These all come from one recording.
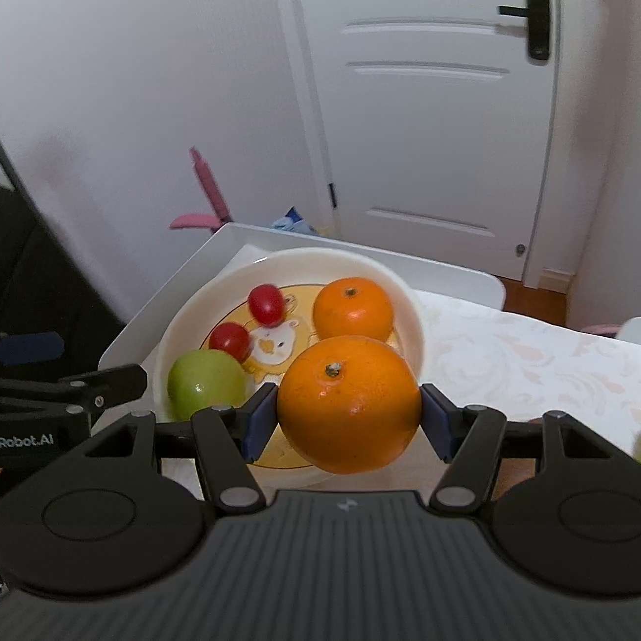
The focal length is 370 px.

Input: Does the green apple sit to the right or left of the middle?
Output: left
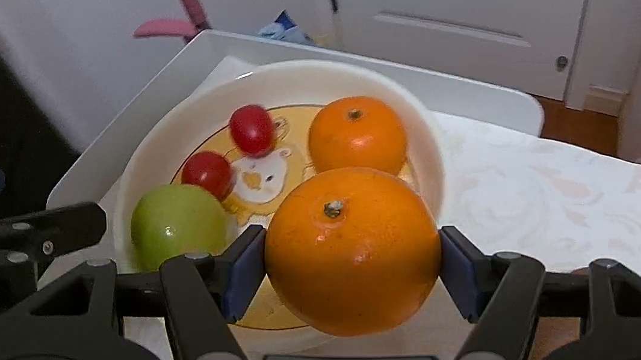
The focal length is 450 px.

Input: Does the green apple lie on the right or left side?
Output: left
